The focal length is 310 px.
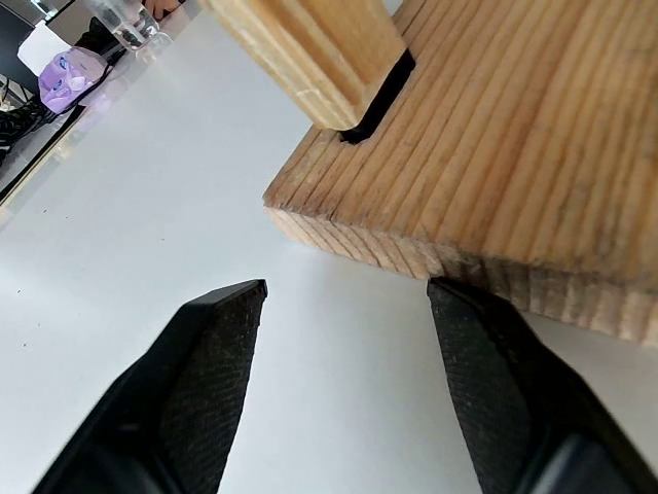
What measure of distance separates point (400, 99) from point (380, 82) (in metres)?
0.01

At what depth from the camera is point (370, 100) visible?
115 mm

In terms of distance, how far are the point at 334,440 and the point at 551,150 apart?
10.1 cm

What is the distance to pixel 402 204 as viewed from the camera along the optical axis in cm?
9.7

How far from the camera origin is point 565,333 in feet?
0.27

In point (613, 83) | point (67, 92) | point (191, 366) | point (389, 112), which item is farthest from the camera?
point (67, 92)

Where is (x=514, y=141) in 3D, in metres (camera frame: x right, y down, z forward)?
(0.051, -0.036, 0.090)

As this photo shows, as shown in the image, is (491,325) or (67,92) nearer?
(491,325)

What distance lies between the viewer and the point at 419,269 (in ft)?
0.33

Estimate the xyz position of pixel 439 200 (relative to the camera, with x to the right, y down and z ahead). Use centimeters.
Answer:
(3.0, -1.9, 9.1)

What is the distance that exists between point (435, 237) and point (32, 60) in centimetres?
87.6

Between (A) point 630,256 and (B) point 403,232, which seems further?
(B) point 403,232

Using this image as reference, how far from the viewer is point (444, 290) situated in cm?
8.3

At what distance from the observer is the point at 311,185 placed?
12.2cm

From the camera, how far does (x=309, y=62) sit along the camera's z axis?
9.7 cm

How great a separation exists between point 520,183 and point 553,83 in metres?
0.04

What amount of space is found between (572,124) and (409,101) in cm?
5.4

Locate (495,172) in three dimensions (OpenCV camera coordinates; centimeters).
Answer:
(4.4, -2.6, 8.8)

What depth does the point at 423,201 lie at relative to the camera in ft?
0.31

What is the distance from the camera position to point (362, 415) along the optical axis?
0.09 m

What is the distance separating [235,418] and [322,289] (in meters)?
0.05

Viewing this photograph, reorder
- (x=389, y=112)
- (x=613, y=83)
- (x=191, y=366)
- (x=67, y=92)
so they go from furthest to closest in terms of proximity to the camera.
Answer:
(x=67, y=92), (x=389, y=112), (x=613, y=83), (x=191, y=366)
